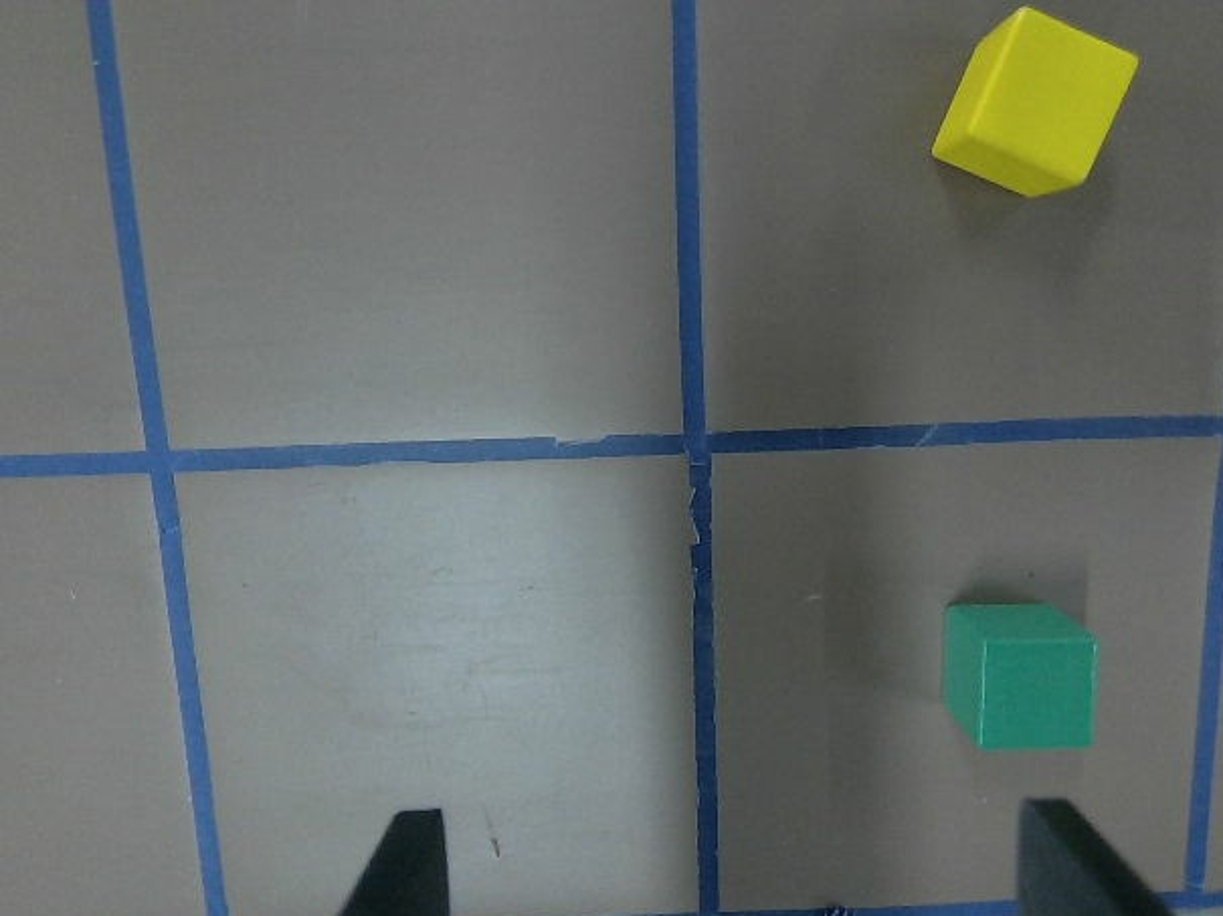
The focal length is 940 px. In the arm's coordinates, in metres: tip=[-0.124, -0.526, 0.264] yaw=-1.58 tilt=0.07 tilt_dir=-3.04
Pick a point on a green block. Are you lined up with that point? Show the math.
Green block: at (1017, 658)
Where the gripper would land: (675, 510)
Error right in the image ≈ 0.142 m
Error up in the image ≈ -0.055 m
Image right, in the arm's axes = (cos(yaw), sin(yaw)) = (cos(-1.58), sin(-1.58)) = (-0.009, -1.000)
Image up, in the arm's axes = (-sin(yaw), cos(yaw)) = (1.000, -0.009)
Move = error right * image right + error up * image up = 0.142 * (-0.009, -1.000) + (-0.055) * (1.000, -0.009) = (-0.056, -0.142) m
Goal = tip + move = (-0.124, -0.526) + (-0.056, -0.142) = (-0.180, -0.668) m
Length of the move = sqrt((-0.056)^2 + (-0.142)^2) = 0.153 m
Lined up (within 0.02 m)? 0.153 >= 0.02, so no
